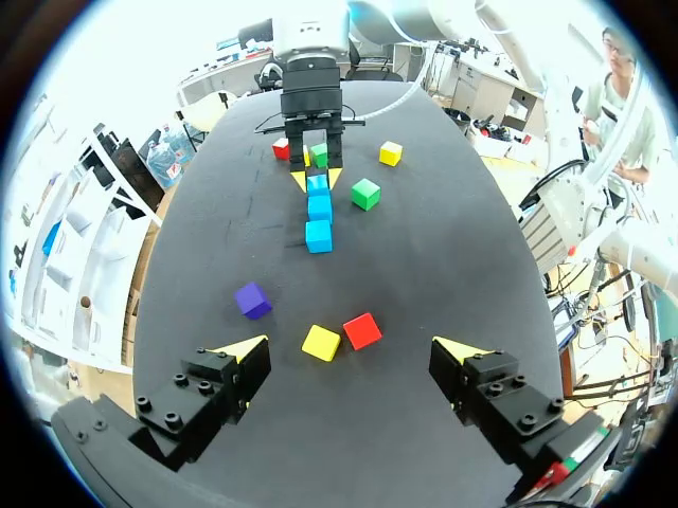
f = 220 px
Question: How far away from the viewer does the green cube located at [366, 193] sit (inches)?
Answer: About 11.8 inches

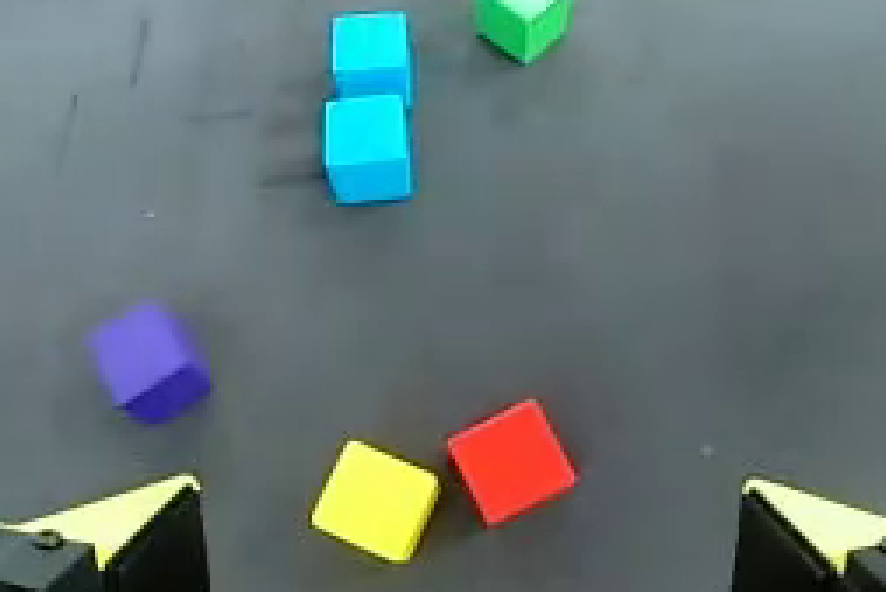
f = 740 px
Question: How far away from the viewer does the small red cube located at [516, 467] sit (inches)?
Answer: About 8.6 inches

